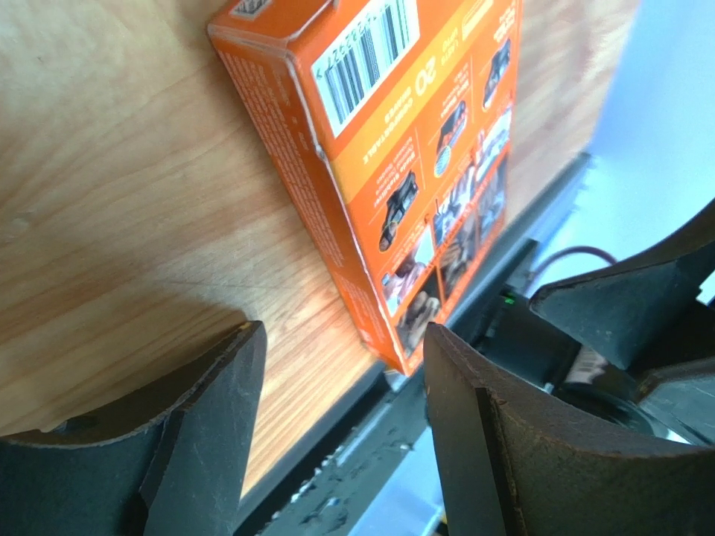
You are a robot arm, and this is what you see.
the orange box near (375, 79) forward distance from tips along the tool axis (centimeters) = 2.1
